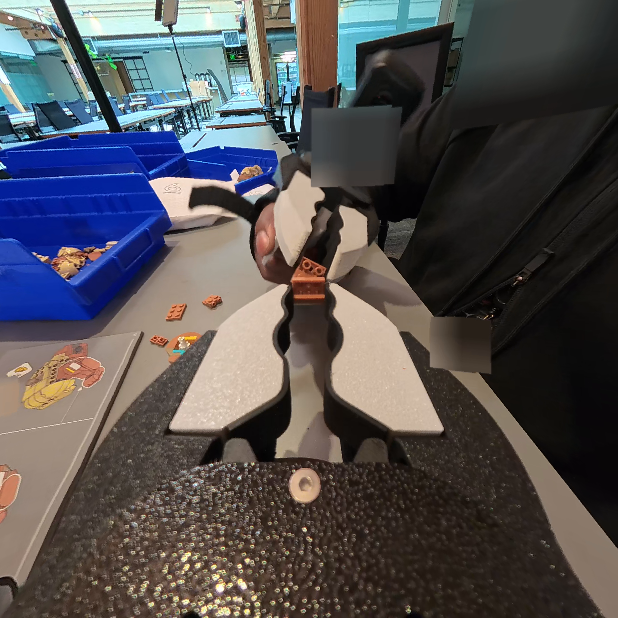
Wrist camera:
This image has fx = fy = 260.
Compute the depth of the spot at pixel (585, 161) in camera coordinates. Around 0.195 m
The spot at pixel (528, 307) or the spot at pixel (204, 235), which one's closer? The spot at pixel (528, 307)
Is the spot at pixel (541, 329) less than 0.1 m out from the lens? Nope
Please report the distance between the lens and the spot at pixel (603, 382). Around 0.177 m
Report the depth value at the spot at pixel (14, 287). Around 0.251 m
